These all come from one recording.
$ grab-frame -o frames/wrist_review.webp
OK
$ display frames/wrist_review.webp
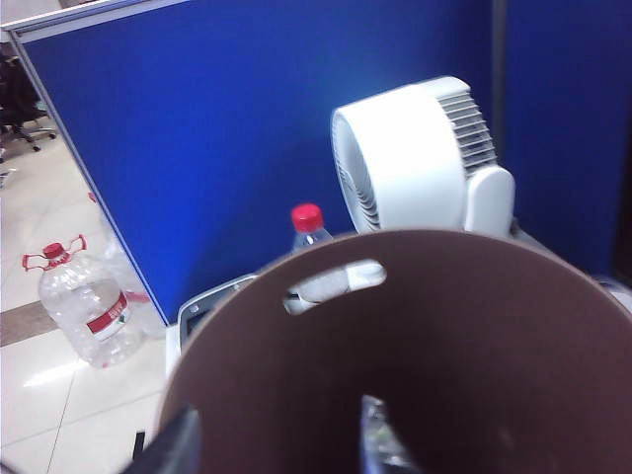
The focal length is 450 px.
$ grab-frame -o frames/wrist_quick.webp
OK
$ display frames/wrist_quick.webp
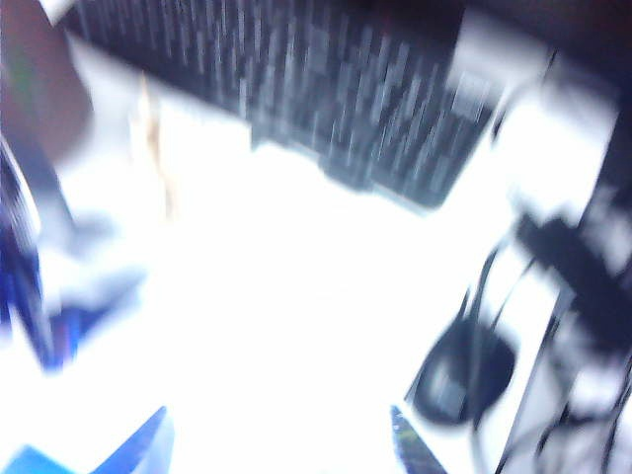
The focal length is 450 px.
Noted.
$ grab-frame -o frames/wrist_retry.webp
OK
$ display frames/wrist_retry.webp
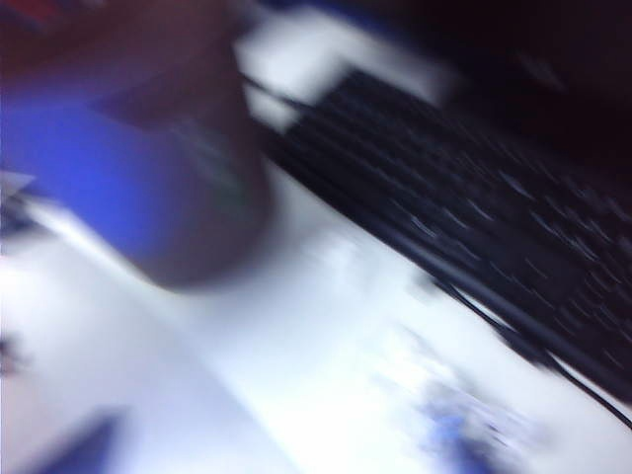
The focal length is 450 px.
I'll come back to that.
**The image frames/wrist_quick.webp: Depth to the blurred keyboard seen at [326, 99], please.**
~423 mm

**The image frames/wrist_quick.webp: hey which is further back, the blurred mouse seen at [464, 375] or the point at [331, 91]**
the point at [331, 91]

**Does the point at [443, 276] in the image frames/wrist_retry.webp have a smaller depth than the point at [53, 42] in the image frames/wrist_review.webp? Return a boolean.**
true

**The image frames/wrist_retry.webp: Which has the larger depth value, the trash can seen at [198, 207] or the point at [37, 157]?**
the trash can seen at [198, 207]

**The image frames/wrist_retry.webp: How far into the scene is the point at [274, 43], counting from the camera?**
~678 mm

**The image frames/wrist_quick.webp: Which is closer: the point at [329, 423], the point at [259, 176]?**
the point at [329, 423]

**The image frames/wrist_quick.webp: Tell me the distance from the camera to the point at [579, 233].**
~395 mm

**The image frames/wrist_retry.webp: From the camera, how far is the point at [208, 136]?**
~277 mm

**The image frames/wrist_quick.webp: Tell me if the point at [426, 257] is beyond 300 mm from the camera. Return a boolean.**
true

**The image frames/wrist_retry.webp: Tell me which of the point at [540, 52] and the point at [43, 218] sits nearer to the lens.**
the point at [540, 52]

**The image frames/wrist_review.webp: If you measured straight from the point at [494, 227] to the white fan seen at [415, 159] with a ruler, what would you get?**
~129 mm

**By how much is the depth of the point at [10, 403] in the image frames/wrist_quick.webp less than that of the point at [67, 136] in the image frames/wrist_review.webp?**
159 mm

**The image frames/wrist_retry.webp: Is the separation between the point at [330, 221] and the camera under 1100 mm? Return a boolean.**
true

